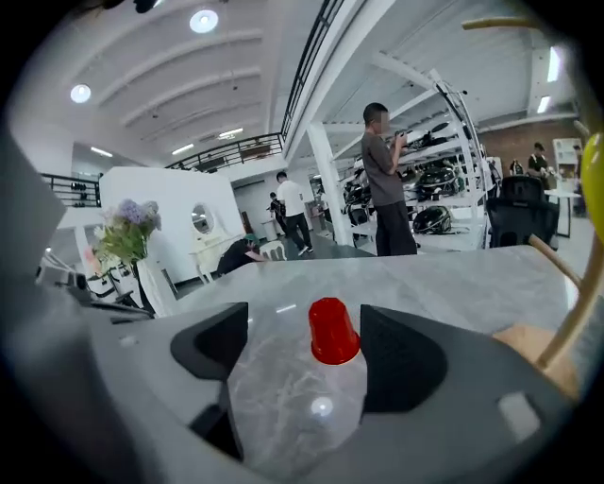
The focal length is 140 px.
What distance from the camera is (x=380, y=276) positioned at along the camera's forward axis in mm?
323

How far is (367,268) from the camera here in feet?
1.240

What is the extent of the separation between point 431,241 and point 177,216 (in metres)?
4.023

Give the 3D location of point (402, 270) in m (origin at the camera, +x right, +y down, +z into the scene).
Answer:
(0.251, 0.087, 0.310)

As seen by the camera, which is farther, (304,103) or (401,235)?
(304,103)

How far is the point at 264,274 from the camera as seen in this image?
552 millimetres

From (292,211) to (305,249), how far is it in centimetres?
81.7

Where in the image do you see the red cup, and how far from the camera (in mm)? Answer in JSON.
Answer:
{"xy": [333, 331], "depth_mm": 153}

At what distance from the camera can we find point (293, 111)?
295.1 cm

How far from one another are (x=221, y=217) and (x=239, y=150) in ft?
9.373

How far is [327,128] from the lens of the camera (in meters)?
2.678

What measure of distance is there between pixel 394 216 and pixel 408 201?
406mm

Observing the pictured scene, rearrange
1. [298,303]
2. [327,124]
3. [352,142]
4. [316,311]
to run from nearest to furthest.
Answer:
[316,311] → [298,303] → [352,142] → [327,124]

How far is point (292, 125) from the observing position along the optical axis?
104.13 inches

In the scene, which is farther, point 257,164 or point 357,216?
point 257,164

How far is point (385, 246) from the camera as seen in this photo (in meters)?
1.183

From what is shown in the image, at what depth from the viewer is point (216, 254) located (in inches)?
89.65

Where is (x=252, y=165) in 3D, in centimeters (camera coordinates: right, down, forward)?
(-154.0, -217.2, 404.3)
